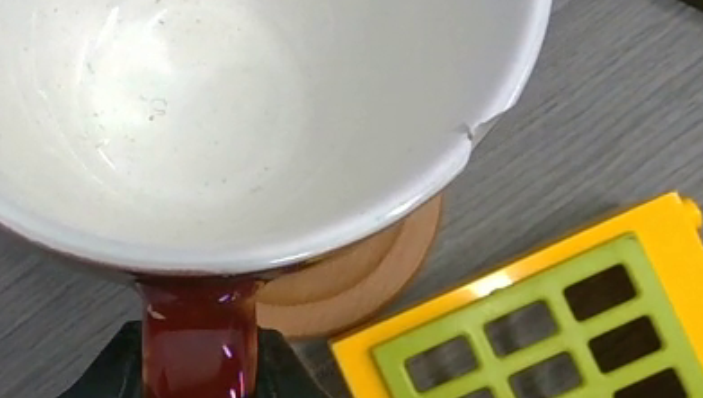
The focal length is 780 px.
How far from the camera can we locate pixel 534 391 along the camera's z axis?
8.12 inches

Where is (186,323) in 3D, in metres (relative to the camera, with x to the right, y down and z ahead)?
(-0.024, 0.018, 0.111)

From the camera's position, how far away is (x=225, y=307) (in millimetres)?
114

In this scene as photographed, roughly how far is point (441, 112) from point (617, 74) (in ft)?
0.471

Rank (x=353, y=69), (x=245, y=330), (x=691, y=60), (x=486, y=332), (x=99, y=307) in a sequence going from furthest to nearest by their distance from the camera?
(x=691, y=60)
(x=99, y=307)
(x=486, y=332)
(x=353, y=69)
(x=245, y=330)

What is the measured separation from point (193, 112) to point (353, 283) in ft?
0.291

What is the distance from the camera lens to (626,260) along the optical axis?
0.209m

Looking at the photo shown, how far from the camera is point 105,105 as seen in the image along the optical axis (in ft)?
0.503

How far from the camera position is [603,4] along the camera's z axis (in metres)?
0.250

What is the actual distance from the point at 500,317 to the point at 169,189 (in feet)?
0.318

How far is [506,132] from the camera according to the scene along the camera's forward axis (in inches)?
9.64

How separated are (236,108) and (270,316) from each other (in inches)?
3.37

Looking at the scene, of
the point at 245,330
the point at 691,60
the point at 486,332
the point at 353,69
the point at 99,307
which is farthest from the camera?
the point at 691,60

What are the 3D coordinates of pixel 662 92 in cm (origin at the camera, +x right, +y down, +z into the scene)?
(8.9, -3.0, 24.9)

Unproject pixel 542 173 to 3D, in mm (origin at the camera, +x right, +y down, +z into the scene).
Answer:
(55, -7, 244)

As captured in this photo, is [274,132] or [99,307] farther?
[99,307]

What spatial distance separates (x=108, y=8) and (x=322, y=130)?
0.052m

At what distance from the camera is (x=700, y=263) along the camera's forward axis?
0.695ft

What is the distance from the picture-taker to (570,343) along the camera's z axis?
205mm

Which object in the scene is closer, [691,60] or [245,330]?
[245,330]

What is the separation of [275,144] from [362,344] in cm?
7.3

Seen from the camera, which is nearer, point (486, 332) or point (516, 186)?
point (486, 332)

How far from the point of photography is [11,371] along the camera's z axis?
22.6 cm
